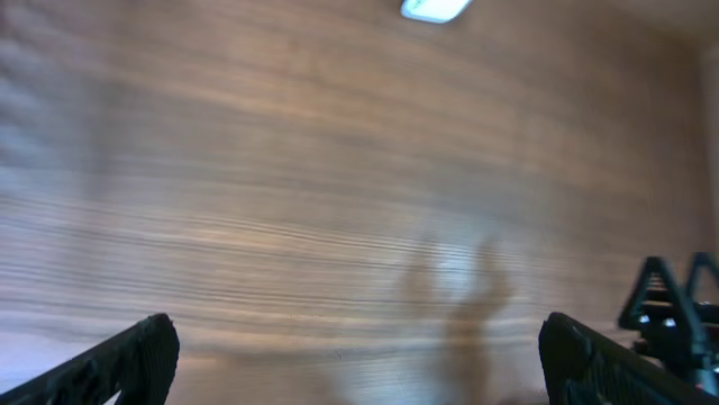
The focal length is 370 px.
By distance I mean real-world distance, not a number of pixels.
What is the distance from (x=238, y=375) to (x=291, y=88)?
32.0cm

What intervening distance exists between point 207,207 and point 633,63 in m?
0.842

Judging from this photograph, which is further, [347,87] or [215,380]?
[347,87]

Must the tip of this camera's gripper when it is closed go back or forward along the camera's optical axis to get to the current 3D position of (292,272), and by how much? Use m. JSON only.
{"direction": "forward", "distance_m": 0.311}

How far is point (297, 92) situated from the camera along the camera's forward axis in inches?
16.98

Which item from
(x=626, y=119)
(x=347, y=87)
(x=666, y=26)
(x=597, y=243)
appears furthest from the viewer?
(x=666, y=26)

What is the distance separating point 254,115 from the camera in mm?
408

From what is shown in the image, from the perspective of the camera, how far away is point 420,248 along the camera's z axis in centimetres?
47.7

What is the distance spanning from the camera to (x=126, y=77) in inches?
14.17

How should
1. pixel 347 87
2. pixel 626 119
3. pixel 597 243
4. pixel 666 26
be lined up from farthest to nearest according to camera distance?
pixel 666 26
pixel 626 119
pixel 597 243
pixel 347 87

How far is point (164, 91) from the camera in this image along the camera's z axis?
373mm

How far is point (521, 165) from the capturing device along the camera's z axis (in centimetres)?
56.8

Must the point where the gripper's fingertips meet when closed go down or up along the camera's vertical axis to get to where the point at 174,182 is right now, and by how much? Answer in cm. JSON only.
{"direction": "up", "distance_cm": 5.5}

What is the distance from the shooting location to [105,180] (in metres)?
0.343

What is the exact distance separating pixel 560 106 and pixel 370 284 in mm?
459

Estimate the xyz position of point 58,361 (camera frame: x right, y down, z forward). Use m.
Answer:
(-0.264, 0.138, 0.316)

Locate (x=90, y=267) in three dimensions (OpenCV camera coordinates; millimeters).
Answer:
(-248, 58, 331)

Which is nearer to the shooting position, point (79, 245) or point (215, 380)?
point (79, 245)

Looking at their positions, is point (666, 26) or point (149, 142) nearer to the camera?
point (149, 142)

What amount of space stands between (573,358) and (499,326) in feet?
1.581

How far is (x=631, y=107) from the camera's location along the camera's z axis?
71.0cm

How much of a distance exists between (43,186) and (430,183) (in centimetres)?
41.7

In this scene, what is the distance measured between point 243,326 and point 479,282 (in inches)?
12.49

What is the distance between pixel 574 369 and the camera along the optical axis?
0.080 m

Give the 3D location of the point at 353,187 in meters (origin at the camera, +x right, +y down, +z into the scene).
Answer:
(-0.008, -0.020, 0.447)

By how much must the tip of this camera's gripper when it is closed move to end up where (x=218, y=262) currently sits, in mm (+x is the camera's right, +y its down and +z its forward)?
(-146, 27, 281)

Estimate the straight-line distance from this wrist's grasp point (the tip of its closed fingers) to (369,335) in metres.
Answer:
0.362
